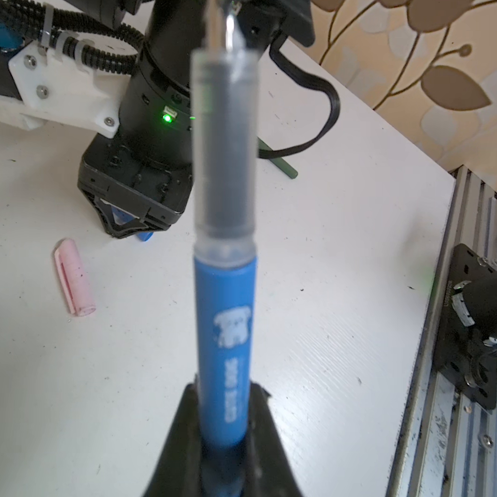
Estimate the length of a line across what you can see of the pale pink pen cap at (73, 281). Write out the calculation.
Actual span ≈ 5.7 cm
Edge pixels: (61, 242), (85, 315)
Span in pixels = √((85 - 61)² + (315 - 242)²) = 77 px
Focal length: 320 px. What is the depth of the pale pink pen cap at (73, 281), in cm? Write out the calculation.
Depth = focal length × actual span / span in pixels = 320 × 5.7 / 77 = 23.7 cm
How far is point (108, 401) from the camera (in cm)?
21.7
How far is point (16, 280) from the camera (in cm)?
23.3
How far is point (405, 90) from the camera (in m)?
0.575
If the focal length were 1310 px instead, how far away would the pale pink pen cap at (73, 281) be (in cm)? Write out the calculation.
Depth = focal length × actual span / span in pixels = 1310 × 5.7 / 77 = 97.0 cm
